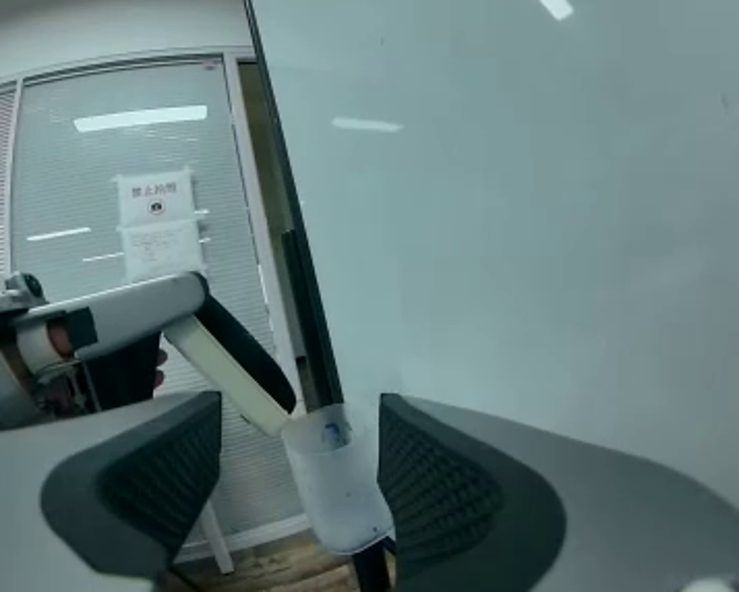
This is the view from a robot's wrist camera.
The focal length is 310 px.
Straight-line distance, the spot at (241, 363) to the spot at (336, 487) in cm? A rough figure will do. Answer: 11 cm.
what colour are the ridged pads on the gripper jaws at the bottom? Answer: they're a dark, nearly black colour.
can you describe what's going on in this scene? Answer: a gripper's two jaws reach in from the bottom, next to a big, pale, glossy panel that fills the right side. on the left there's a mechanical arm in front of a glass door or partition with blinds and papers stuck to it. a whitish, cup-like container sits near the middle, with a bit of wood-look floor below.
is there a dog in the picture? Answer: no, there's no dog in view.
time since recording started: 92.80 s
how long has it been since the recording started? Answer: 92.80 s
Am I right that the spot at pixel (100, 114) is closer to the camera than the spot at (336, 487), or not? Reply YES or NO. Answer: NO.
